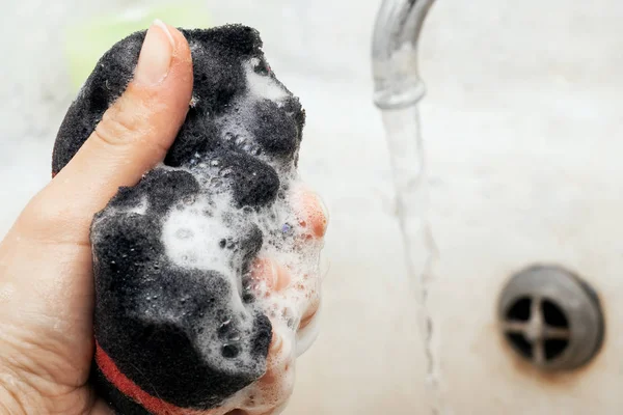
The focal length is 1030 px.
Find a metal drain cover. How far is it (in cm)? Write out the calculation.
Pixel: (551, 317)
Edge pixels: (511, 278), (592, 357)
Apparent size = sqrt((592 - 511)^2 + (357 - 278)^2) = 113 px
Actual size: about 4.4 cm
Depth = focal length * actual size / apparent size = 1030 * 4.4 / 113 = 40.1 cm
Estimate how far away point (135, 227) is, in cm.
20.6
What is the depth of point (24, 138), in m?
0.434
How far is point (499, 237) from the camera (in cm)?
40.6
